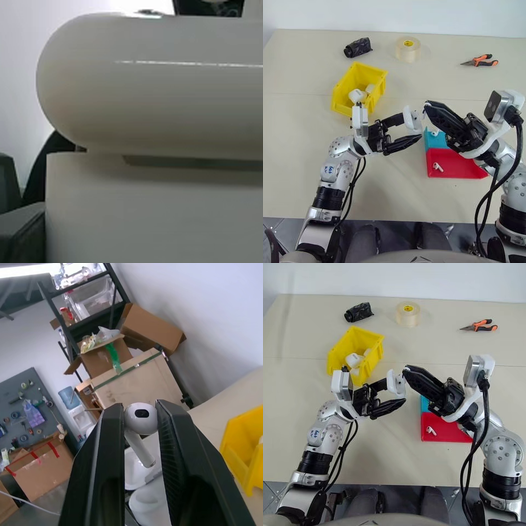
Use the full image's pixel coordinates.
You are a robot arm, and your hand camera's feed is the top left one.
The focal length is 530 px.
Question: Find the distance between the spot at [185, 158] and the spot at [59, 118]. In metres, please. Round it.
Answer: 0.02 metres

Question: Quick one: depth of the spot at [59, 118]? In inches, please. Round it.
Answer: 3 inches

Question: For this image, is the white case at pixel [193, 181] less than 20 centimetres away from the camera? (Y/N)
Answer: Y

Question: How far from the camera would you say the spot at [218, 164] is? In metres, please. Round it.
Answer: 0.09 metres

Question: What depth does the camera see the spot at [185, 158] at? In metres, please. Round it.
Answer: 0.09 metres

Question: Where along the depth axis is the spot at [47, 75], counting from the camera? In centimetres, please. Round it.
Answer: 8 centimetres

